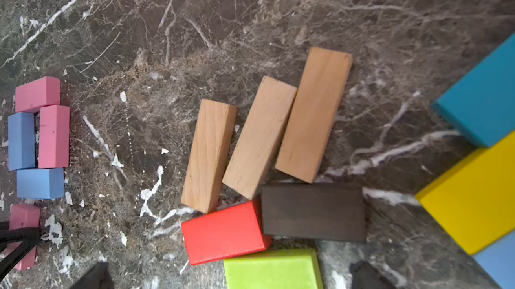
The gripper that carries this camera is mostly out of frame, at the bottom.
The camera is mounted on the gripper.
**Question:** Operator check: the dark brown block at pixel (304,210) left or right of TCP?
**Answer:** right

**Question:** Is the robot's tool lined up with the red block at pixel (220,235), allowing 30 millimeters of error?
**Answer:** no

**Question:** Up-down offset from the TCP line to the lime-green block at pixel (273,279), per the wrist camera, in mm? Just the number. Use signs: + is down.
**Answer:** 66

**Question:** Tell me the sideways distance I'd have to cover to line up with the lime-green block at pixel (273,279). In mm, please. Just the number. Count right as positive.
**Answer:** 26

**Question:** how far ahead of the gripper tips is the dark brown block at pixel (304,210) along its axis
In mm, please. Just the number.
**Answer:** 60

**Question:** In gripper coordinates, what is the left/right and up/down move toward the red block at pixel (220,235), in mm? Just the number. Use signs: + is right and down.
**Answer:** (-7, 56)

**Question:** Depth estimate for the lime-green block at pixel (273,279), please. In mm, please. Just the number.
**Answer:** 166

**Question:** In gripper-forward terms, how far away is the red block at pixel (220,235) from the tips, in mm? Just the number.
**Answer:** 70

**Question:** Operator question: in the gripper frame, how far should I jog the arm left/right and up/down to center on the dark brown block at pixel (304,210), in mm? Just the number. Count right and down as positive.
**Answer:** (44, 26)

